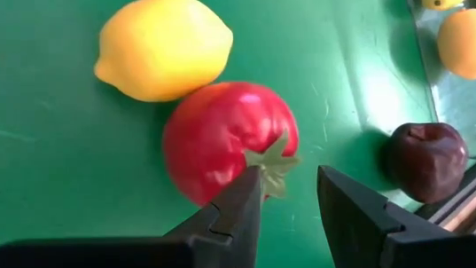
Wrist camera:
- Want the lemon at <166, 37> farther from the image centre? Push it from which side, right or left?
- Right
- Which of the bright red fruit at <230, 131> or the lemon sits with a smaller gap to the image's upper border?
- The lemon
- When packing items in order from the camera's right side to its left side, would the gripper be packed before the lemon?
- Yes
